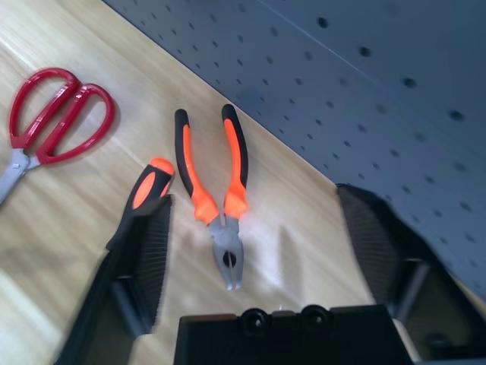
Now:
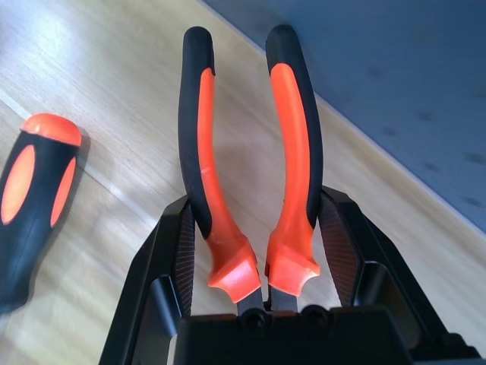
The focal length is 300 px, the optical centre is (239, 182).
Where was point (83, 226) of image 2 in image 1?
hidden
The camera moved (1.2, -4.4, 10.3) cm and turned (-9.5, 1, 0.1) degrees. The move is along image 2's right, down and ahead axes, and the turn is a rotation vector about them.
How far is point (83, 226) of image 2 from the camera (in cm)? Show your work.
Match in image 1: hidden, so can't triangulate
Estimated depth ~ 15.3 cm
